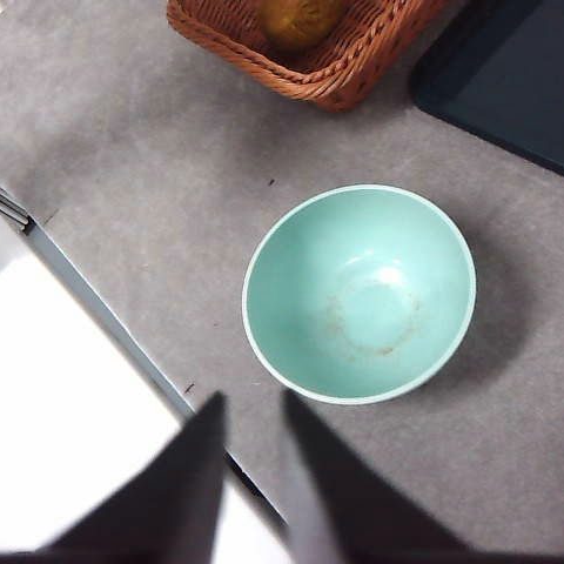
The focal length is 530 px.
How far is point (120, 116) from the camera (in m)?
0.486
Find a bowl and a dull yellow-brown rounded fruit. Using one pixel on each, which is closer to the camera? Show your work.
Bowl: pixel (360, 294), depth ≈ 32.6 cm
Dull yellow-brown rounded fruit: pixel (300, 18), depth ≈ 37.8 cm
Depths: 32.6 < 37.8
Closer: bowl
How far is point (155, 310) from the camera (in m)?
0.386
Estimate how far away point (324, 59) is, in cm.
40.1
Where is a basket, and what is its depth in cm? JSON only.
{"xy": [336, 65], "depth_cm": 32.1}
